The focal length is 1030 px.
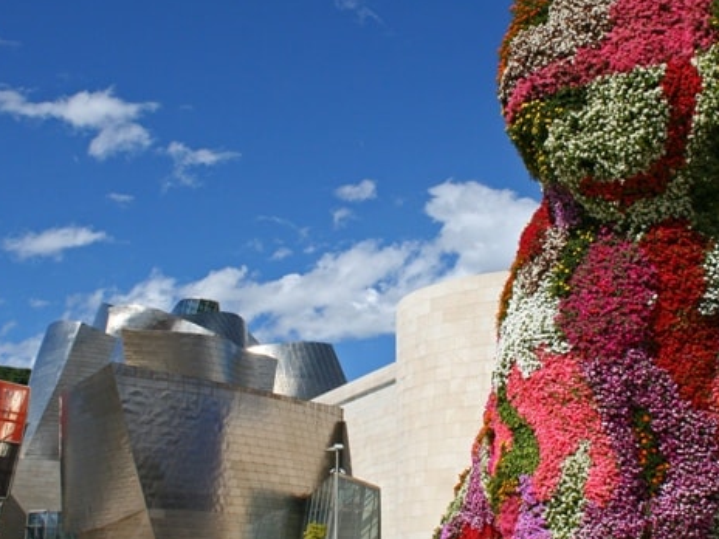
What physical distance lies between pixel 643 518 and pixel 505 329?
98.3 inches

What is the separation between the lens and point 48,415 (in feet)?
199

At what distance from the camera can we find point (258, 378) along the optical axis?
56.9m

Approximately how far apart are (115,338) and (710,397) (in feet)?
188

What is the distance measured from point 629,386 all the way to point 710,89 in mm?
2766

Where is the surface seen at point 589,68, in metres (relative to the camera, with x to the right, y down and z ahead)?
(2.19, -1.91, 9.68)

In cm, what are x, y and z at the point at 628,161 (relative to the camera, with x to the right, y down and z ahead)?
(250, -100, 944)

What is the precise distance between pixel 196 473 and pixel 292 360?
1123 inches

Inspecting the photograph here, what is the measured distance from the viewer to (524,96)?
10.1m

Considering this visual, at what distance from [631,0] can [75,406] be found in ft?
110

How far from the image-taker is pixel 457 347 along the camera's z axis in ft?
109

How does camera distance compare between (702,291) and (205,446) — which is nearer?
(702,291)

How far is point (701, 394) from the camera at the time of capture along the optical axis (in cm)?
922

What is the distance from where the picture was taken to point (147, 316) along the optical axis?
64477 mm

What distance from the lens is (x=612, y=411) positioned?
9.17m

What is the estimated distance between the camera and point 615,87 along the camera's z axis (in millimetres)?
9491

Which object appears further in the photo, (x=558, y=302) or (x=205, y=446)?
(x=205, y=446)

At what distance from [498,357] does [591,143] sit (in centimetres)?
245

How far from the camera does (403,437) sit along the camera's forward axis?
115 ft

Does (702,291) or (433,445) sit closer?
(702,291)

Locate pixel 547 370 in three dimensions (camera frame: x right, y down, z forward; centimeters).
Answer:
(179, 96, 968)
